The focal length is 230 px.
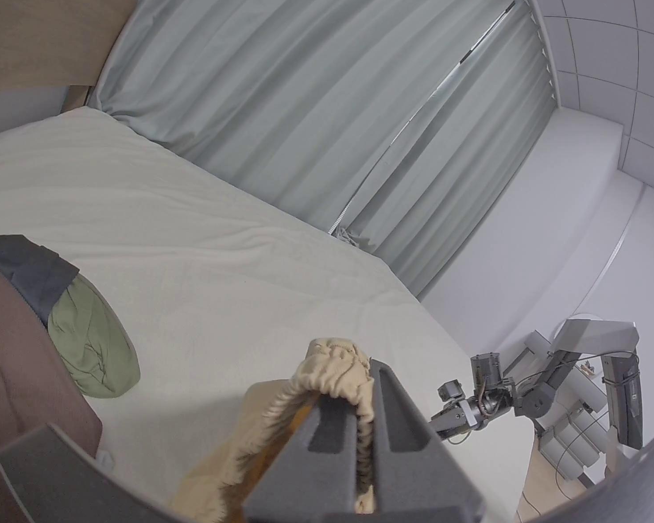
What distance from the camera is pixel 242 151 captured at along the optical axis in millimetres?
1000

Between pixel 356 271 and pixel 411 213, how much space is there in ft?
2.696

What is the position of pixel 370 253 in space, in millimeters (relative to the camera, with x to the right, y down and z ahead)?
(327, -59, 1700)

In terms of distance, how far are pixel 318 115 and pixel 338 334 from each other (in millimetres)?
986

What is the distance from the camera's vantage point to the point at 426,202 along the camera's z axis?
5.191 feet

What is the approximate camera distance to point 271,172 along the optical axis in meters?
1.111

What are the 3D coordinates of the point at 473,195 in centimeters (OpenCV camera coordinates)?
(123.6, -55.6, 166.2)

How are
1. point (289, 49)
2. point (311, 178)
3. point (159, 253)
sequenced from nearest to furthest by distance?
point (159, 253)
point (289, 49)
point (311, 178)

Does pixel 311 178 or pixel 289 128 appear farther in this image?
pixel 311 178

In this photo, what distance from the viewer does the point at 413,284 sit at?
6.738 feet

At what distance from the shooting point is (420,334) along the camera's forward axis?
91.2 cm

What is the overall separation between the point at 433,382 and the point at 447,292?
66.06 inches

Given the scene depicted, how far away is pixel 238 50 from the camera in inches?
28.04

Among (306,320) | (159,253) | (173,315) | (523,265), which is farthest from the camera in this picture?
(523,265)

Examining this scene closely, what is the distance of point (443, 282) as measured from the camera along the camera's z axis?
6.915ft

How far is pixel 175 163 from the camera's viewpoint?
785mm

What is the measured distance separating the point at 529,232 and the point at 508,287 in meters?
0.549

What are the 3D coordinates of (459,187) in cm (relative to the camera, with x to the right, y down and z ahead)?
(105.3, -58.8, 158.6)

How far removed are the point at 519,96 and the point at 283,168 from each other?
6.614 ft

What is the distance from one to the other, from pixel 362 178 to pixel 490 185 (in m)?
1.337

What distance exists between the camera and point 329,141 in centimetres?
109.5

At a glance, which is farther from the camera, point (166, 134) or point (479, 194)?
point (479, 194)

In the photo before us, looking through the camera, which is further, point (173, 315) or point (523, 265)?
point (523, 265)
